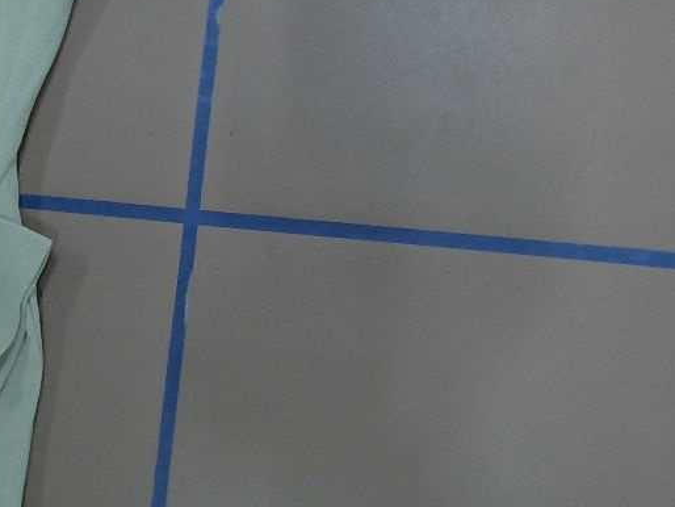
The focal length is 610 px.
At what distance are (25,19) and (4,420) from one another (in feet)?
0.90

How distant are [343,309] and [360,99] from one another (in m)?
0.14

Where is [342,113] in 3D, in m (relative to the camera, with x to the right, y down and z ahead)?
(0.003, -0.090, 0.393)

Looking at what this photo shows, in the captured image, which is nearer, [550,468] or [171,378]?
[550,468]

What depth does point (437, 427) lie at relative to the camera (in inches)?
14.74

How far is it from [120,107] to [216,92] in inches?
2.61

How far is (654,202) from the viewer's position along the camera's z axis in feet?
1.22

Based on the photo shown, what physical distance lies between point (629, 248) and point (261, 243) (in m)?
0.23

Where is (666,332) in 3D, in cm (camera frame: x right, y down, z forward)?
(19.7, 4.8, 36.6)

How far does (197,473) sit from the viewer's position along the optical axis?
0.39m

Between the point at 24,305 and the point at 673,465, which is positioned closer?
the point at 673,465

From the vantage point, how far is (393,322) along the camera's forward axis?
381mm

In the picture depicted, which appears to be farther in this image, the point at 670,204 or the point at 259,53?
the point at 259,53

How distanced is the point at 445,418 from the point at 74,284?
10.16 inches

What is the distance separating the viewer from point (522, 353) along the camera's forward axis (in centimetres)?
37.3

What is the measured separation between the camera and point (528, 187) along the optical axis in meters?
0.38

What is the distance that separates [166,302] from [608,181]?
28.9 cm

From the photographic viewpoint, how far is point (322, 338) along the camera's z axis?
1.263 ft

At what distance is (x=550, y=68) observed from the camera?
1.256 feet

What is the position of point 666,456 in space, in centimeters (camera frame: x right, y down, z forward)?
(19.6, 12.1, 36.1)

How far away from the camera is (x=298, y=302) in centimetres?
38.8
